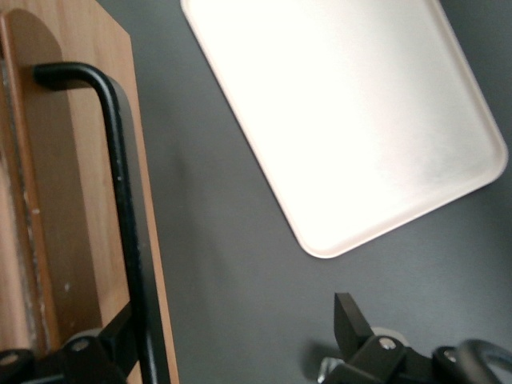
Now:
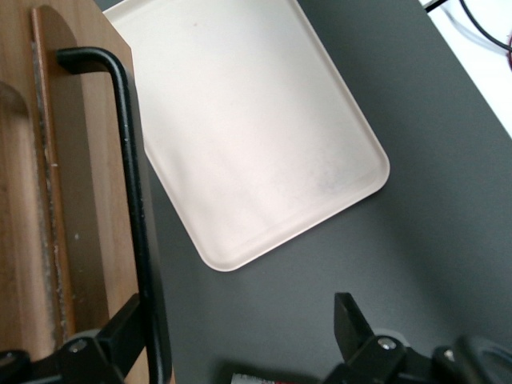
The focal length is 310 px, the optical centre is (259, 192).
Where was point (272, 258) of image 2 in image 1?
[371, 247]
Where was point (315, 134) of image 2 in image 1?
[425, 119]
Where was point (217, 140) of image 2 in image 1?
[320, 122]
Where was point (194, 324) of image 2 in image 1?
[289, 308]
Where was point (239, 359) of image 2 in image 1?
[332, 344]
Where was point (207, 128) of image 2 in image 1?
[310, 109]
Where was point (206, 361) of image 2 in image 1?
[299, 344]
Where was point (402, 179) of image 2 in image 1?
out of view
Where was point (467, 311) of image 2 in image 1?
out of view
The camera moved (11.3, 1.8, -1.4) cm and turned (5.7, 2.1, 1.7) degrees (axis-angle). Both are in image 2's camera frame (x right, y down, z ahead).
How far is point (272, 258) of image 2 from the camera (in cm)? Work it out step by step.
Same point in image 1: (371, 247)
Lens distortion: small
Corrected for the turn = (371, 247) rotated by (-5.7, -2.1, -1.7) degrees = (363, 275)
Parallax in x = 363 - 272 = 91 px
Pixels from centre = 363 - 259 = 104 px
Depth = (focal length * move right - pixels from centre * move ahead) / parallax = (310 * 11.3 - 104 * (-1.4)) / 91 = (3503 - (-145.6)) / 91 = 3648.6 / 91 = 40.1 cm
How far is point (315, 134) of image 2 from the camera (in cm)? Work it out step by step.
Same point in image 1: (425, 119)
Lens distortion: small
Corrected for the turn = (425, 119) rotated by (-5.7, -2.1, -1.7) degrees = (406, 147)
Parallax in x = 406 - 315 = 91 px
Pixels from centre = 406 - 259 = 147 px
Depth = (focal length * move right - pixels from centre * move ahead) / parallax = (310 * 11.3 - 147 * (-1.4)) / 91 = (3503 - (-205.8)) / 91 = 3708.8 / 91 = 40.8 cm
